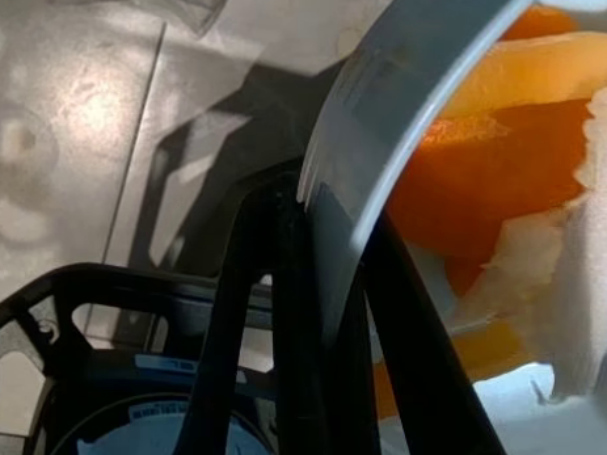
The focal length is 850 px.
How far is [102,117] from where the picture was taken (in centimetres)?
78.4

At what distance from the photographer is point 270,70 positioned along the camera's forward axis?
80.0 cm

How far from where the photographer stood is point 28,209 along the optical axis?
31.72 inches

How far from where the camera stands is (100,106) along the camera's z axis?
2.556ft

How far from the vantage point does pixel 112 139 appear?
2.607 feet

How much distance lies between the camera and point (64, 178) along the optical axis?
0.801 m

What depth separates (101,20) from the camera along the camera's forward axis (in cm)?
75.0
